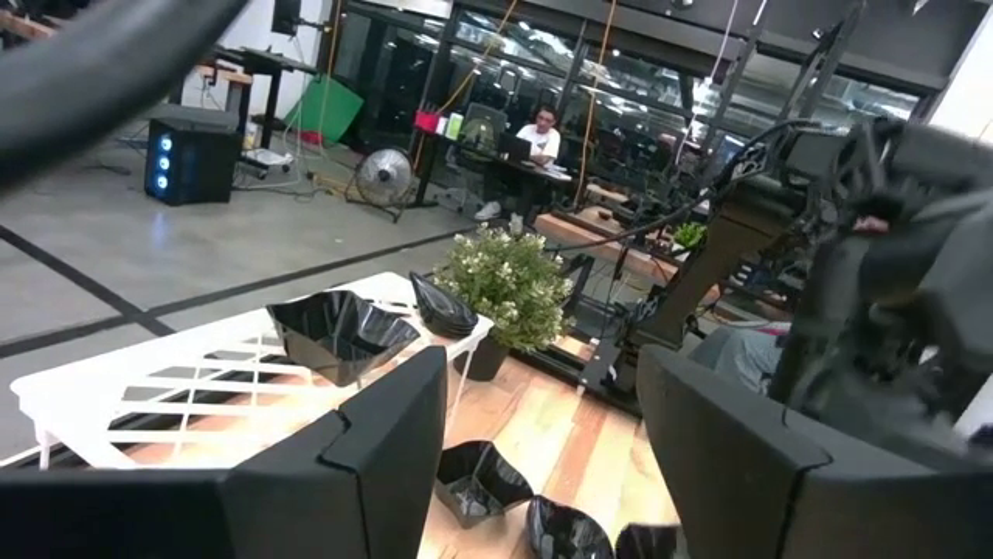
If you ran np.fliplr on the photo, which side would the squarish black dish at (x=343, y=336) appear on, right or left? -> right
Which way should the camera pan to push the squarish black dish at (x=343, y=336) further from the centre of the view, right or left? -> right
